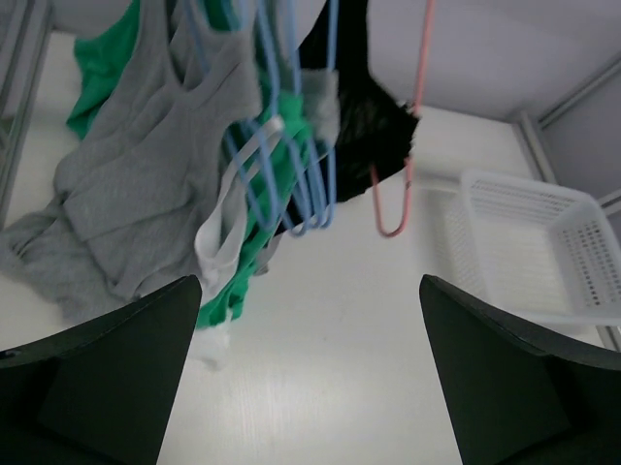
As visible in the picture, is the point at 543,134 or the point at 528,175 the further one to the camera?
the point at 543,134

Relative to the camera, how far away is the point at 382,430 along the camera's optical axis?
1.708ft

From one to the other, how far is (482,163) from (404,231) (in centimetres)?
31.1

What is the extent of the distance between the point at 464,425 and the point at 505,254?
715 millimetres

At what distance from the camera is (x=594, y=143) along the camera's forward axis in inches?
34.31

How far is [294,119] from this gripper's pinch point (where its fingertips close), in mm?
126

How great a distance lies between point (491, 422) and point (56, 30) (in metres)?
0.784

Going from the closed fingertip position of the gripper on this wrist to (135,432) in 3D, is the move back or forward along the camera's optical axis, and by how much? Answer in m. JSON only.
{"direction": "back", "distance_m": 0.051}

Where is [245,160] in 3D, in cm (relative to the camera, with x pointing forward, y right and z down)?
(25.1, -4.4, -5.2)

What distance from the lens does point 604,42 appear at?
788 millimetres

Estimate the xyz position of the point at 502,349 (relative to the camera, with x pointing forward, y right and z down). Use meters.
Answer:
(0.086, 0.043, 0.025)

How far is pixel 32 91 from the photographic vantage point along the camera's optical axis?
535 mm

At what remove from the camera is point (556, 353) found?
74mm

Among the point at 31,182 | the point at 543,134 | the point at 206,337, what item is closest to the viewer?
the point at 206,337

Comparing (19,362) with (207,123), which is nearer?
(19,362)

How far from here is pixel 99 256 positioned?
16.40 inches

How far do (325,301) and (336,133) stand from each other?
0.350m

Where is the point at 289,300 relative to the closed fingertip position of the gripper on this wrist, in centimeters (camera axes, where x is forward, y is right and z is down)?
(40.3, -3.2, 7.3)

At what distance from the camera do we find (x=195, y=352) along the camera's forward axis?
450 mm

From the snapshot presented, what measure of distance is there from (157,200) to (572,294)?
0.778 m

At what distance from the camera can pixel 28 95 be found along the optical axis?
52.6cm

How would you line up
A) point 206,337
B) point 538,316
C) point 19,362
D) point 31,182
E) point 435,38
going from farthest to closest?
1. point 435,38
2. point 538,316
3. point 31,182
4. point 206,337
5. point 19,362

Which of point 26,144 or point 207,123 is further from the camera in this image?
point 26,144

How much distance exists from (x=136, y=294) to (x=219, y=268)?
0.375 ft

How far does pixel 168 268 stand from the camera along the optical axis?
1.297 feet

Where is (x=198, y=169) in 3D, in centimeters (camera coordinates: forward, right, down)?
(36.5, -11.0, -6.7)

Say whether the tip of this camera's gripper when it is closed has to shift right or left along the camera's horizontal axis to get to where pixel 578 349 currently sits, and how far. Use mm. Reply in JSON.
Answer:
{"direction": "right", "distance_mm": 56}
